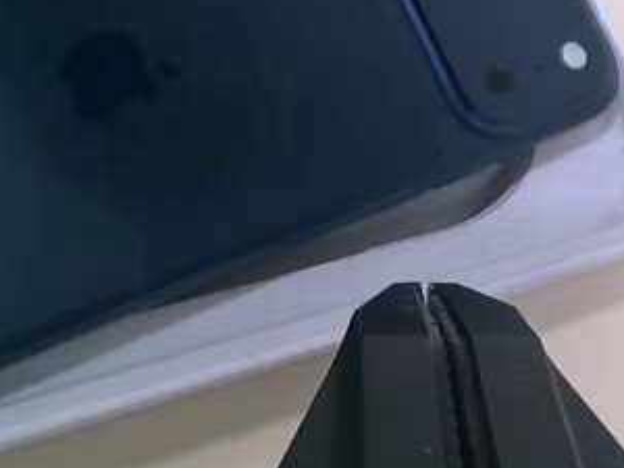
### For this photo, is the white box at (612,246) or the spot at (487,313) closer to the camera? Format: JSON
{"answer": "spot at (487,313)"}

### For this photo, is the spot at (568,456) or the spot at (446,219) closer to the camera? Format: JSON
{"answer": "spot at (568,456)"}

### Tell me how far into the scene the spot at (550,7) sits, measured from the camera. Report lengths in cm. Roughly is fine. Format: JSON
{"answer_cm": 18}

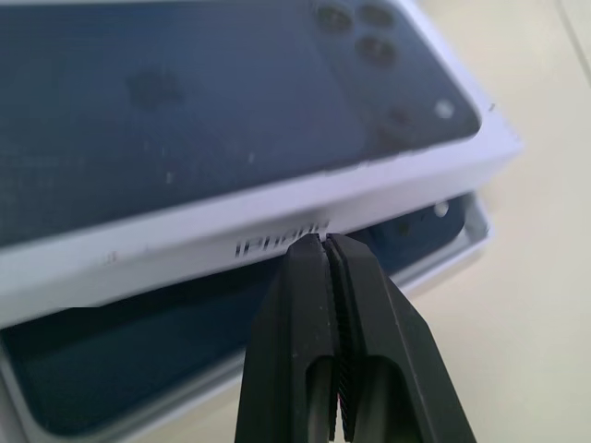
### For this photo, is the white box at (460,251) or the spot at (329,322) closer to the camera? Format: JSON
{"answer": "spot at (329,322)"}

### For this photo, is the spot at (48,277) or the spot at (107,413) closer to the camera? Format: JSON
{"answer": "spot at (48,277)"}

### Tell me how far into the scene the spot at (347,23) sits, measured from the camera. Report lengths in cm. Roughly is fine. Format: JSON
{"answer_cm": 13}

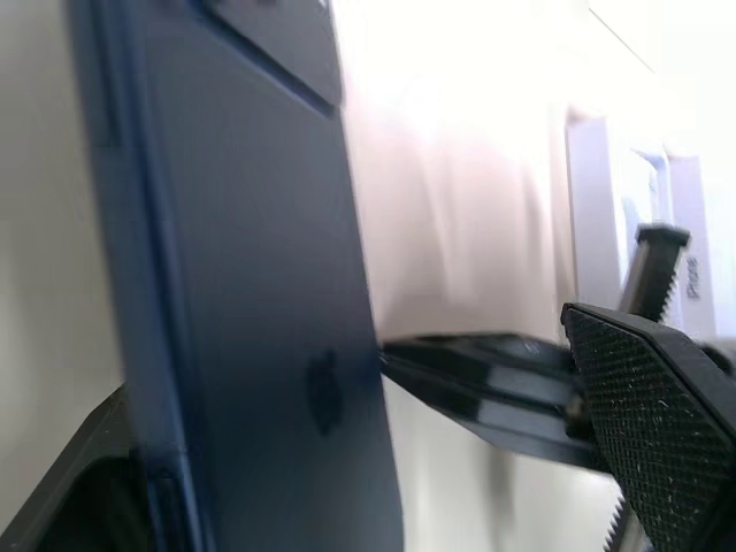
### For this photo, is the spot at (464,236) or the spot at (133,484) closer to the camera? Format: JSON
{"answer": "spot at (133,484)"}

### For this photo, is the spot at (561,451) or the spot at (659,473) closer to the camera? Format: JSON
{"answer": "spot at (659,473)"}

### Tell me how far into the scene the spot at (731,446) sits, measured from the camera. Report lengths in cm. Roughly is fine. Format: JSON
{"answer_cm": 5}

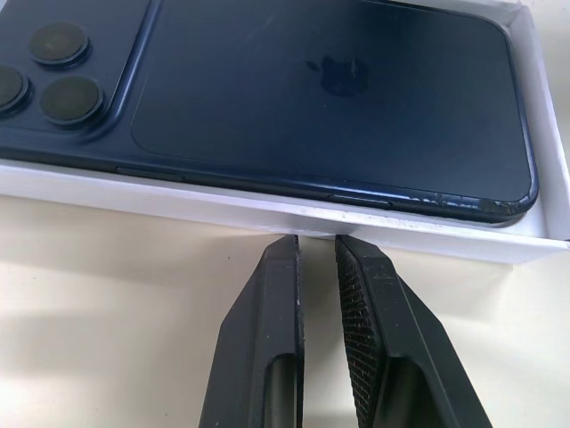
### For this photo, is the white box at (178,197) or the spot at (299,54) closer to the camera? Format: JSON
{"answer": "white box at (178,197)"}

### Tell me how far into the scene the spot at (476,273) sits, measured from the camera. Report lengths in cm. Roughly is fine. Format: JSON
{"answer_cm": 11}

